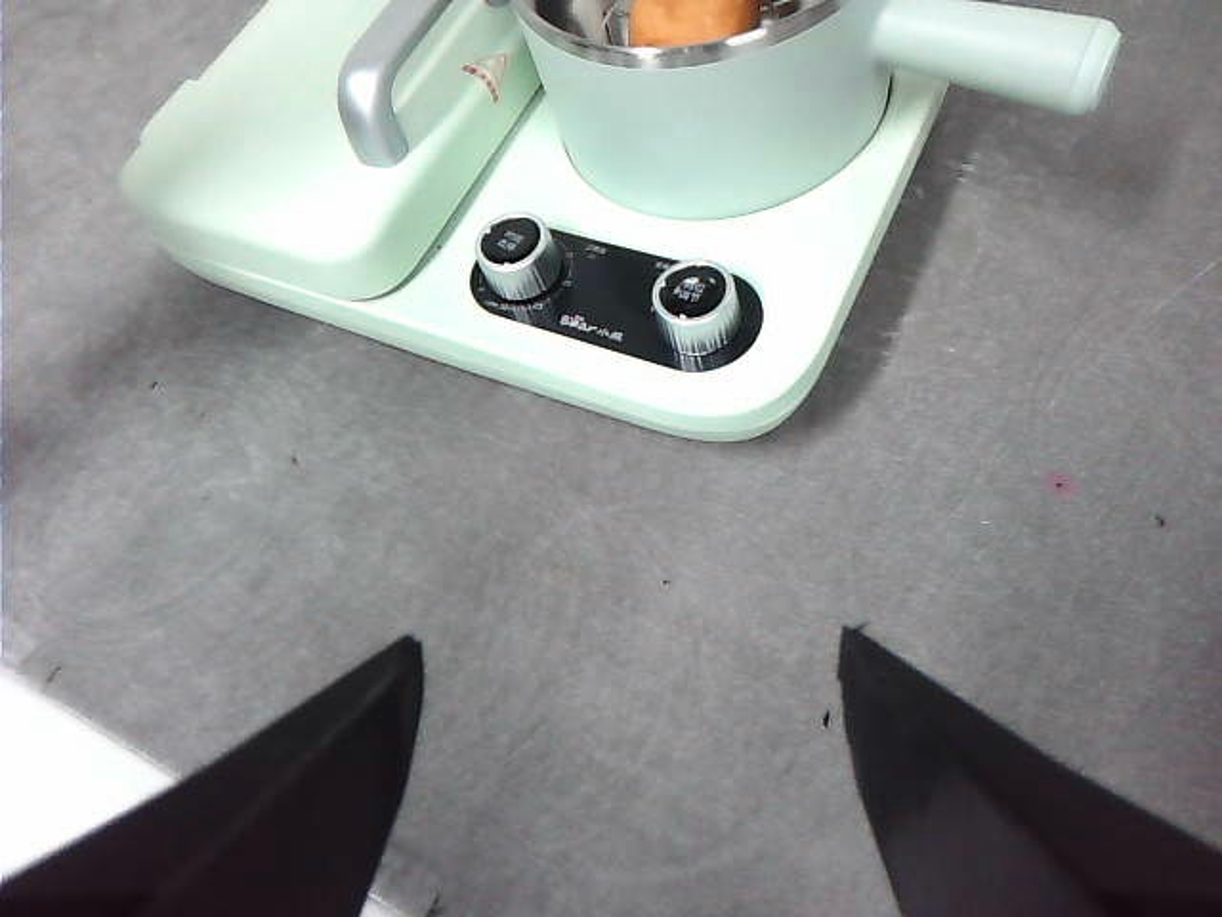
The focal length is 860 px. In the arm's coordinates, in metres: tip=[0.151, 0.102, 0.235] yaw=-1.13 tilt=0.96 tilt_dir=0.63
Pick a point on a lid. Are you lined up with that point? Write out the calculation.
Lid: at (249, 180)
Where the gripper would land, going straight down: (784, 862)
Error right in the picture ~ -0.206 m
Error up in the picture ~ 0.275 m
Picture right, in the arm's axes = (cos(yaw), sin(yaw)) = (cos(-1.13), sin(-1.13)) = (0.427, -0.904)
Picture up, in the arm's axes = (-sin(yaw), cos(yaw)) = (0.904, 0.427)
Move = error right * picture right + error up * picture up = -0.206 * (0.427, -0.904) + 0.275 * (0.904, 0.427) = (0.161, 0.304) m
Goal = tip + move = (0.151, 0.102) + (0.161, 0.304) = (0.312, 0.406) m
Distance to move = sqrt(0.161**2 + 0.304**2) = 0.344 m
Lined up (within 0.02 m)? 0.344 >= 0.02, so no
